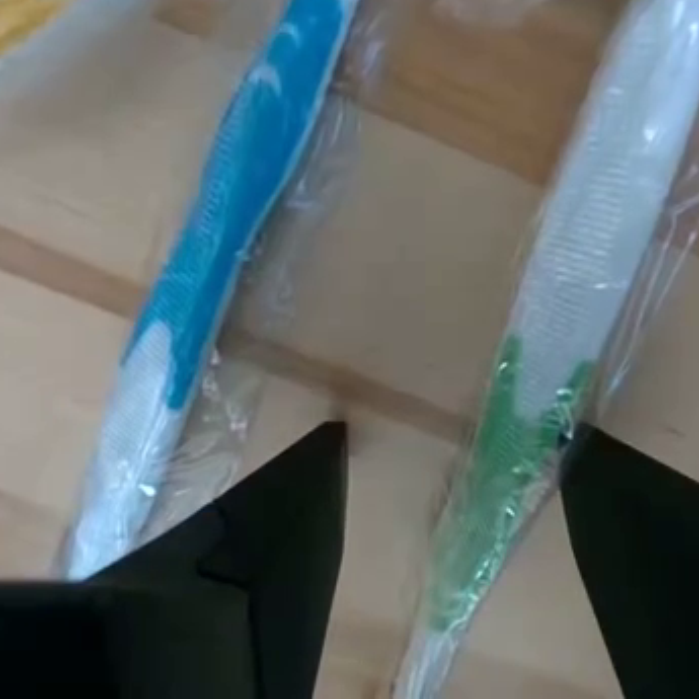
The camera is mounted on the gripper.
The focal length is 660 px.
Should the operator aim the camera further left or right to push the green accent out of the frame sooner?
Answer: Left
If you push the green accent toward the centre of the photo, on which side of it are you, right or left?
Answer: Right
